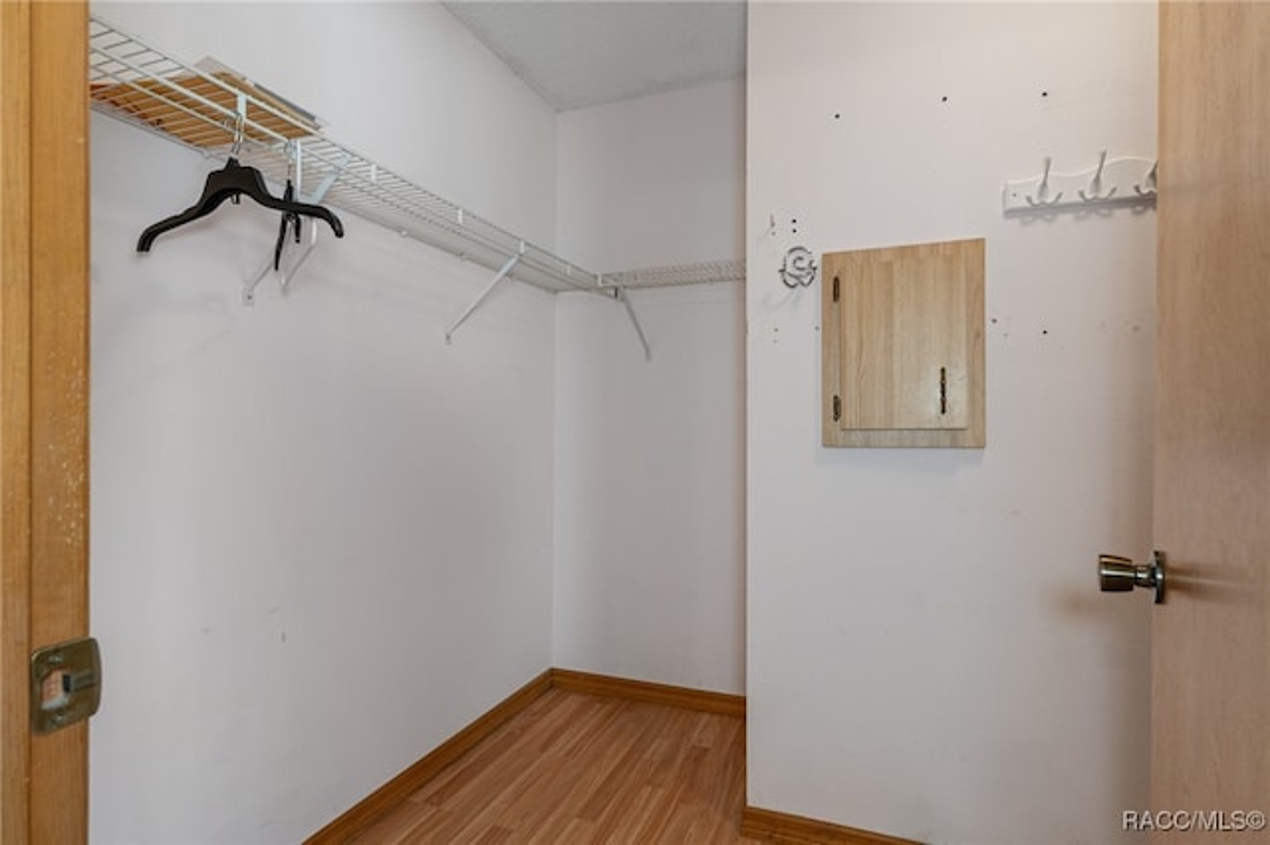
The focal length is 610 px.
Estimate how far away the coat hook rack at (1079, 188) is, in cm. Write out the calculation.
Edge pixels: (1002, 188), (1157, 175)
Physical span: about 37.4 cm
Apparent span = sqrt((1157 - 1002)^2 + (188 - 175)^2) = 156 px
Distance from the camera = focal length * physical span / apparent span = 610 * 37.4 / 156 = 146.2 cm
